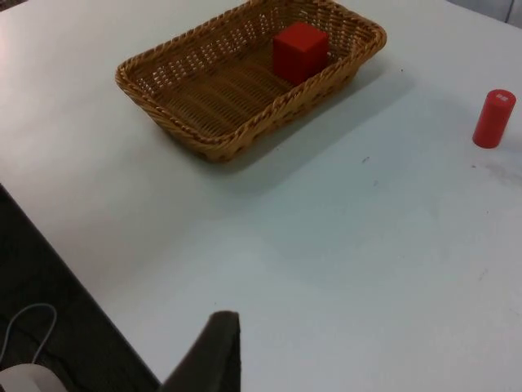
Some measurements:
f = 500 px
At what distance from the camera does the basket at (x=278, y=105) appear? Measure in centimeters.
53.2cm
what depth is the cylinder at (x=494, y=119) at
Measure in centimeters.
52.1cm
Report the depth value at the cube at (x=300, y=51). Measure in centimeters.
58.1cm
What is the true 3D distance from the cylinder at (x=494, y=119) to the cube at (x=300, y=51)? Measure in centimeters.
22.4cm
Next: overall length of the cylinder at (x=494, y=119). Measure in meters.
0.064m
